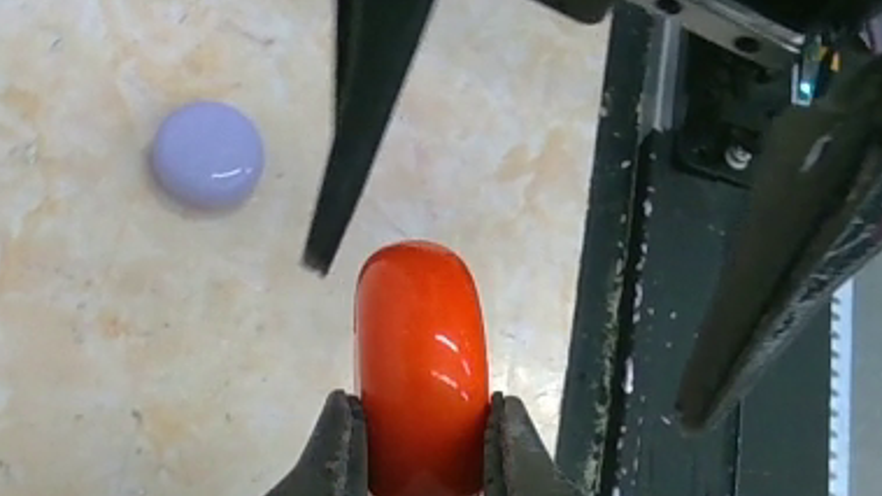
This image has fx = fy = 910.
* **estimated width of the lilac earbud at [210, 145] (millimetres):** 48
